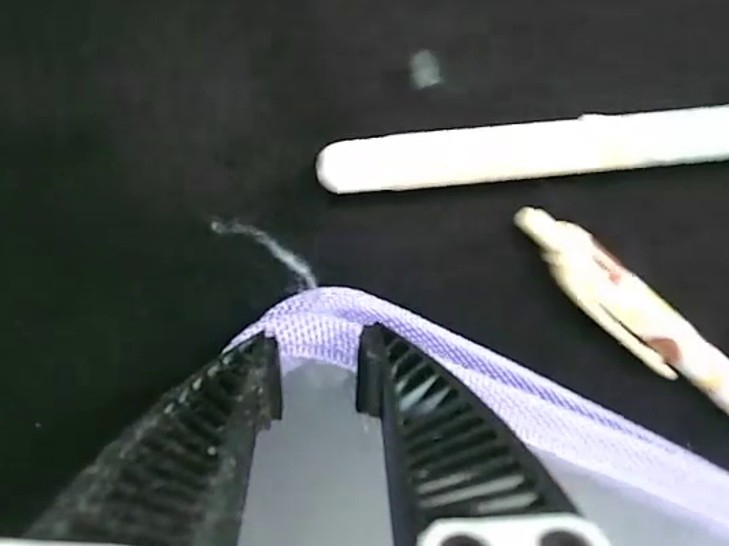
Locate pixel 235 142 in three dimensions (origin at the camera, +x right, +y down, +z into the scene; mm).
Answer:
(-28, -28, 132)

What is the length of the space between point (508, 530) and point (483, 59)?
102mm

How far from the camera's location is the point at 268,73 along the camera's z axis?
0.131 metres

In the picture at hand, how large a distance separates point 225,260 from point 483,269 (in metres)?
0.061

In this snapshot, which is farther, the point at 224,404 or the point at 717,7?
the point at 717,7

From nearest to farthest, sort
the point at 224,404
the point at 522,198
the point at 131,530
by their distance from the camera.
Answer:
the point at 131,530 → the point at 224,404 → the point at 522,198

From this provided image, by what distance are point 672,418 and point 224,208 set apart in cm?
13.0

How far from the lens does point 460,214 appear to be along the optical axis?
0.147 metres

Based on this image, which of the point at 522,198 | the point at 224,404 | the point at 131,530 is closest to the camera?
the point at 131,530

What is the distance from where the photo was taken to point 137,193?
5.06 inches

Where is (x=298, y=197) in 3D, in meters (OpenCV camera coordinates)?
(-0.015, -0.017, 0.137)

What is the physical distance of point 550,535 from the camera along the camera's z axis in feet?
0.264

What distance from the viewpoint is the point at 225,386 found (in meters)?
0.114

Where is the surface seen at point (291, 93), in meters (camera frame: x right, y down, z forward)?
(-0.016, -0.039, 0.133)

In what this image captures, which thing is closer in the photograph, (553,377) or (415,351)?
(415,351)

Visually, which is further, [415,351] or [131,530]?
[415,351]

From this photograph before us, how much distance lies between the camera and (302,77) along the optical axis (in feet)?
0.436

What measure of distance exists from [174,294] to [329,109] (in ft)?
0.174

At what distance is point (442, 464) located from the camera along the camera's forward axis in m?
0.095

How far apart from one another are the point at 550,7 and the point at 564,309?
0.234ft

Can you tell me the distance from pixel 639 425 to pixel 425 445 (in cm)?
9.6

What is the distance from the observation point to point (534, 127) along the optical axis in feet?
0.477

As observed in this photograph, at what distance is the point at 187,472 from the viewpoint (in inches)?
3.65
